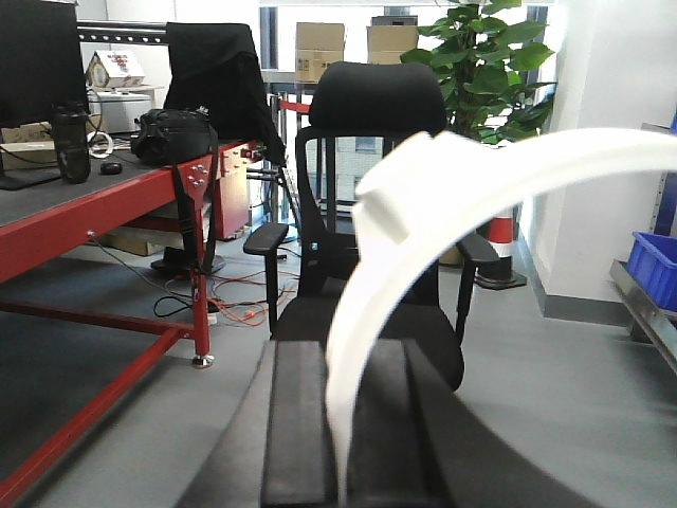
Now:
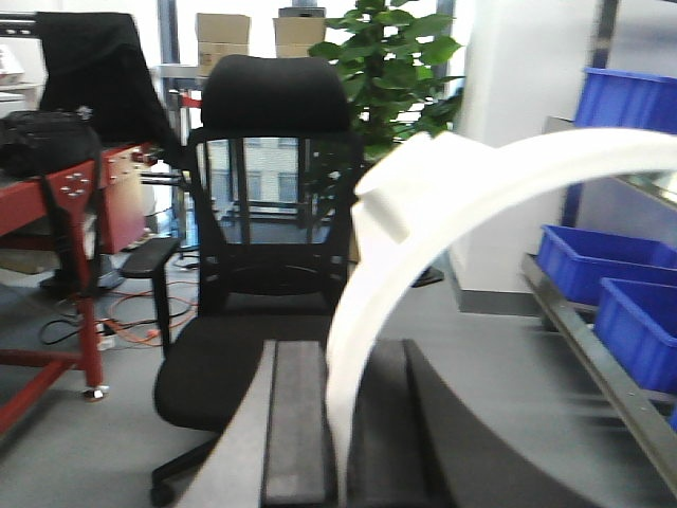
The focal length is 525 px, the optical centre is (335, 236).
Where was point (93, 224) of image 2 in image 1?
[208, 212]
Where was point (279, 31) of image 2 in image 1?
[372, 38]
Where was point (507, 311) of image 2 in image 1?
[592, 318]
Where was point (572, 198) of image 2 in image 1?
[667, 207]
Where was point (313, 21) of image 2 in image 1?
[406, 29]
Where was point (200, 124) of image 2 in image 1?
[308, 124]
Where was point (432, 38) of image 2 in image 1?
[523, 45]
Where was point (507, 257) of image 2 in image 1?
[594, 263]
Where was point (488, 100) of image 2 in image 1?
[582, 105]
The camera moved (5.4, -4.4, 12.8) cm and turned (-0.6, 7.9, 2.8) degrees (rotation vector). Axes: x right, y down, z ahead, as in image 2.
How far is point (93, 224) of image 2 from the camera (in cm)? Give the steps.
Same point in image 1: (208, 212)
Lens distortion: small
Corrected for the turn = (208, 212) rotated by (0.6, -7.9, -2.8) degrees = (127, 214)
Parallax in x = 127 - 93 = 34 px
Pixels from centre = 127 - 335 = -208 px
Depth = (focal length * move right - pixels from centre * move ahead) / parallax = (525 * 5.4 - (-208) * 12.8) / 34 = (2835 - (-2662.4)) / 34 = 5497.4 / 34 = 161.7 cm
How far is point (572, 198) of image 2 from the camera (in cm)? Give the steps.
Same point in image 1: (667, 207)
Lens distortion: small
Corrected for the turn = (667, 207) rotated by (0.6, -7.9, -2.8) degrees = (572, 190)
Parallax in y = 190 - 198 = -8 px, too small to triangulate
Estimated depth ~ 197.0 cm
